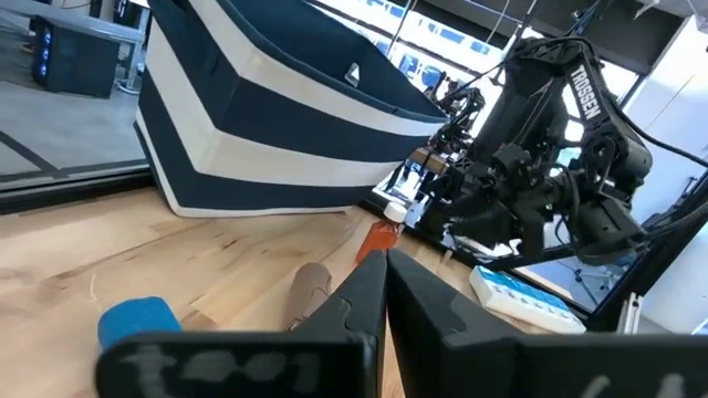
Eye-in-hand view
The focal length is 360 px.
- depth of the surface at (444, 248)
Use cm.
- 72.8 centimeters
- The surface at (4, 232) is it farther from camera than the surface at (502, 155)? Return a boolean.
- false
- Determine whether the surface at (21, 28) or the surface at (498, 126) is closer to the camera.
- the surface at (498, 126)
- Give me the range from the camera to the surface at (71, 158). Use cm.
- 214.0 centimeters
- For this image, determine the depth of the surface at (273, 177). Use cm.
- 42.8 centimeters
